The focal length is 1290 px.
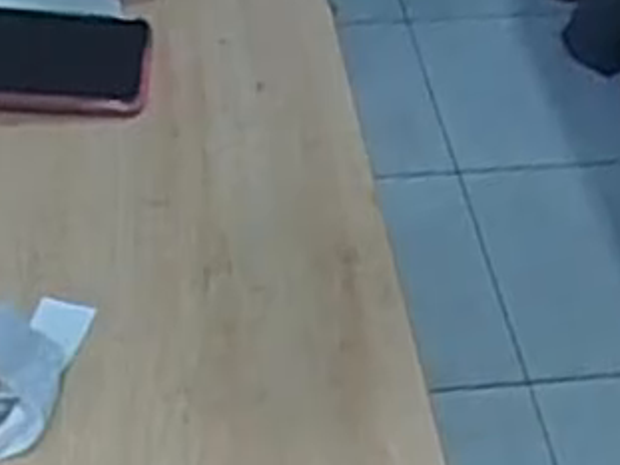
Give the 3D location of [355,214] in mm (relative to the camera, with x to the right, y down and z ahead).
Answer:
(23, -9, 647)

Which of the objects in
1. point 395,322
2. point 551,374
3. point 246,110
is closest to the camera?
point 395,322

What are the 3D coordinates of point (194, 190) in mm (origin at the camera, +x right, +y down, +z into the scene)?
(-60, -22, 668)

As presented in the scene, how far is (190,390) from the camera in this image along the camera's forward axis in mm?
575

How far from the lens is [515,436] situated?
1.539 metres

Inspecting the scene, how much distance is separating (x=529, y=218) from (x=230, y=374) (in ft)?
4.296

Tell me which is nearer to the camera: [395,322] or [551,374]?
[395,322]

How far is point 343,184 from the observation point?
666 millimetres

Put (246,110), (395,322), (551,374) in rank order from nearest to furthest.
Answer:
(395,322), (246,110), (551,374)

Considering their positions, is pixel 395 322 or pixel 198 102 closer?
pixel 395 322

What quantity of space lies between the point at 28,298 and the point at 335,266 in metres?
0.146

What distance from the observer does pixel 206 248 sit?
63.5cm

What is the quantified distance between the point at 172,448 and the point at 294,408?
5.7 centimetres

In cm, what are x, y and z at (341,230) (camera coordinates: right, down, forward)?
(1.6, -0.1, 64.0)

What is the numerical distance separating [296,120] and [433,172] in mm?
1161

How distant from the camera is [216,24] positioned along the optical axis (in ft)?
2.521

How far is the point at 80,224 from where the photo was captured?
652 millimetres

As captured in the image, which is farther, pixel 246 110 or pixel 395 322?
pixel 246 110

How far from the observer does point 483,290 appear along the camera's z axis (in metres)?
1.718

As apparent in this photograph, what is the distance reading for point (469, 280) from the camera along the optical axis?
1722 mm

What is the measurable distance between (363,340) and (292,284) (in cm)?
4.7

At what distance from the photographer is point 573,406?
1596 mm

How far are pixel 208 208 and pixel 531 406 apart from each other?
1009mm
